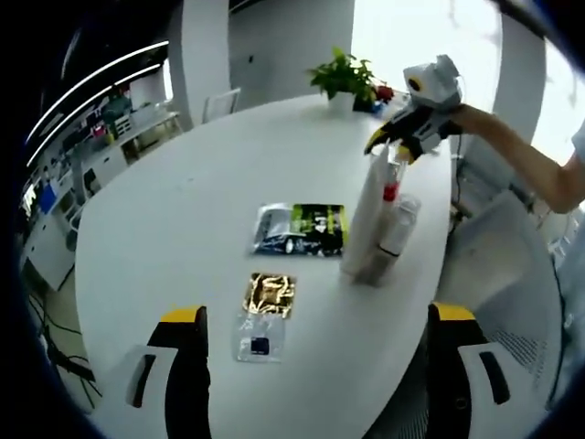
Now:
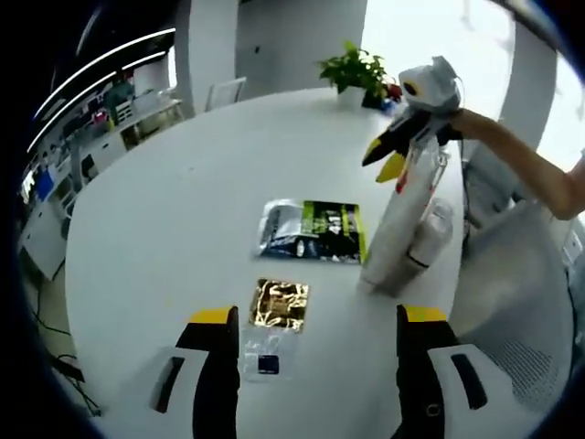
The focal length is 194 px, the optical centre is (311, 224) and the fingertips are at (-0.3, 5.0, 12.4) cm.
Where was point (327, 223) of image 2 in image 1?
[313, 223]
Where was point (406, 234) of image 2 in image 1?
[375, 227]
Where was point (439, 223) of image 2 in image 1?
[404, 216]
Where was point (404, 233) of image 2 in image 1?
[373, 227]
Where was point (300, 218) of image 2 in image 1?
[289, 219]
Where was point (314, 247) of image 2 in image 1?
[302, 244]
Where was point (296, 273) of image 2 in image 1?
[285, 267]
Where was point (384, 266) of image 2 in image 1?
[357, 257]
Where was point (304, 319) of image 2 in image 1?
[292, 306]
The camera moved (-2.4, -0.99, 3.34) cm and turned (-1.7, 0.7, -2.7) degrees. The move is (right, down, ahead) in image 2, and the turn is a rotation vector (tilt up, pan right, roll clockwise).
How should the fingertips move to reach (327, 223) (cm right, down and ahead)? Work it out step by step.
Same point in image 1: (313, 223)
Lens distortion: small
Corrected for the turn = (313, 223) rotated by (1.7, -0.7, 2.7) degrees = (311, 217)
Disparity in x = 311 − 327 = -16 px
Pixels from centre = 311 − 311 = 0 px
Depth = (focal length × move right − pixels from centre × move ahead) ÷ disparity = (194 × (-2.4) − 0 × 3.34) ÷ (-16) = (-465.6 − 0) ÷ (-16) = -465.6 ÷ (-16) = 29.1 cm
Right of the camera = (x − centre x) × depth ÷ focal length = (327 − 311) × 29.1 ÷ 194 = 2.4 cm
Down from the camera = (y − centre y) × depth ÷ focal length = (223 − 224) × 29.1 ÷ 194 = -0.1 cm
Offset = (right, down, depth) − fingertips = (2.4, -0.1, 29.1) − (-0.3, 5.0, 12.4) = (2.7, -5.1, 16.7) cm
Would the fingertips close on that exact spot? no
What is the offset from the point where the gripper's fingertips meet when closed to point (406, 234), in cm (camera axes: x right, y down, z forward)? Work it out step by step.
Same point in image 1: (375, 227)
Lens distortion: too large to triangulate
Depth ≈ 14.3 cm
Right of the camera ≈ 7.6 cm
Down from the camera ≈ 0.8 cm
Offset = (right, down, depth) − fingertips = (7.6, 0.8, 14.3) − (-0.3, 5.0, 12.4) = (7.9, -4.2, 1.9) cm
Would the fingertips close on that exact spot? no
